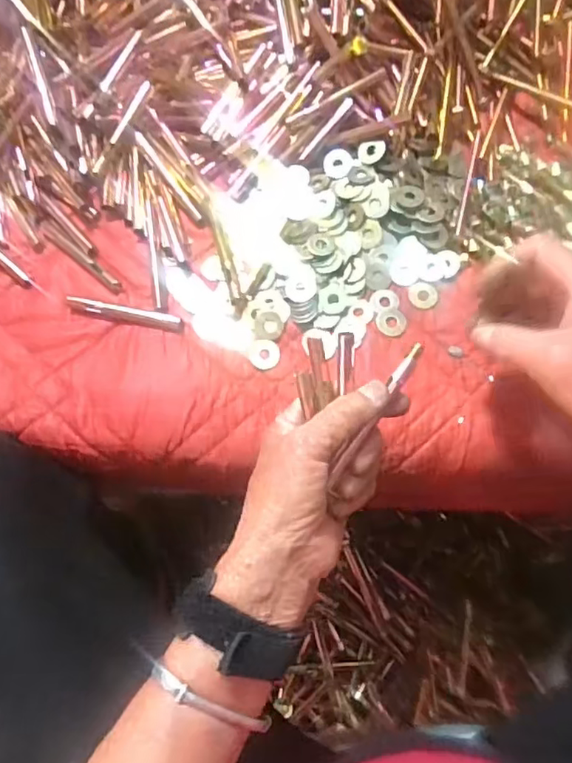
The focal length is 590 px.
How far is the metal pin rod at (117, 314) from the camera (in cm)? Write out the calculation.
Endpoints: (67, 304), (183, 325)
True size ~ 8.9 cm
Size in the image = sqrt((183 - 67)**2 + (325 - 304)**2) = 118 px
Distance from the camera = focal length * true size / size in the image = 590 * 8.9 / 118 = 44.5 cm
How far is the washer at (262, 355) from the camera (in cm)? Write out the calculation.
Endpoints: (248, 355), (280, 355)
True size ~ 2.3 cm
Size in the image = 280 - 248 = 32 px
Distance from the camera = focal length * true size / size in the image = 590 * 2.3 / 32 = 42.4 cm
